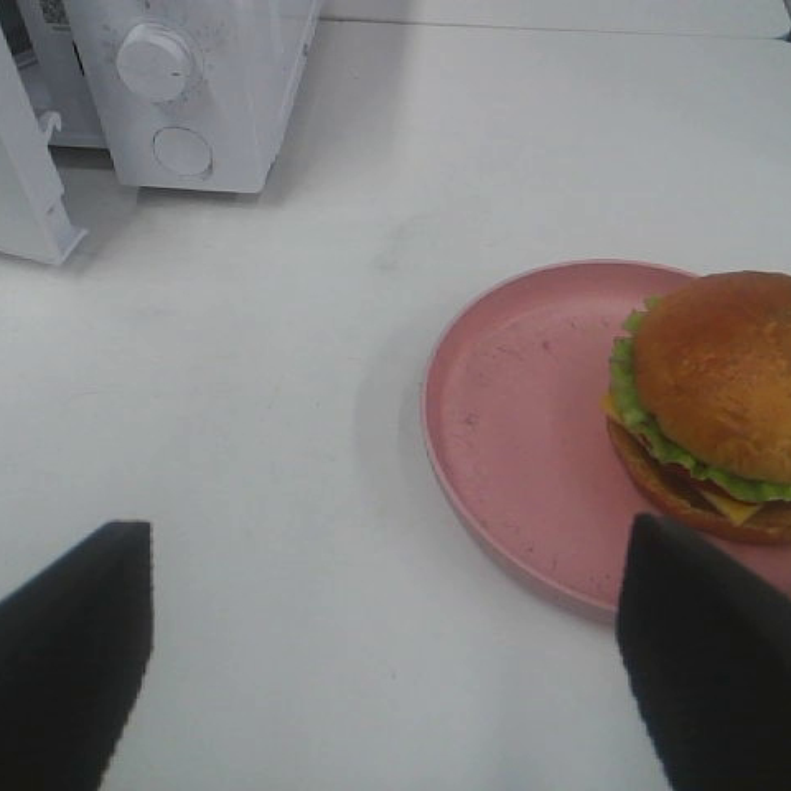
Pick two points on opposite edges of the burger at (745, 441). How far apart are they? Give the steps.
Real span ≈ 11.3 cm
Endpoints: (734, 539), (766, 273)
Apparent span = sqrt((766 - 734)^2 + (539 - 273)^2) = 268 px
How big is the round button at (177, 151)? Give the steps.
Real span ≈ 3.5 cm
Endpoints: (154, 151), (210, 151)
Apparent span = 210 - 154 = 56 px
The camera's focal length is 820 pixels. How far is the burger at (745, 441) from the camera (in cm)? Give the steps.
Depth = focal length * real span / apparent span = 820 * 11.3 / 268 = 34.6 cm
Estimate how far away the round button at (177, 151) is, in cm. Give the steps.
Depth = focal length * real span / apparent span = 820 * 3.5 / 56 = 51.2 cm
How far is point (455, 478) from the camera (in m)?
0.390
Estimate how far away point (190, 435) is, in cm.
41.9
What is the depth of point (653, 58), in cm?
65.0
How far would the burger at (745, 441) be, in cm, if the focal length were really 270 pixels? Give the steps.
Depth = focal length * real span / apparent span = 270 * 11.3 / 268 = 11.4 cm
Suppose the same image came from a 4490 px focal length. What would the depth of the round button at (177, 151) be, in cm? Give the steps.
Depth = focal length * real span / apparent span = 4490 * 3.5 / 56 = 280.6 cm
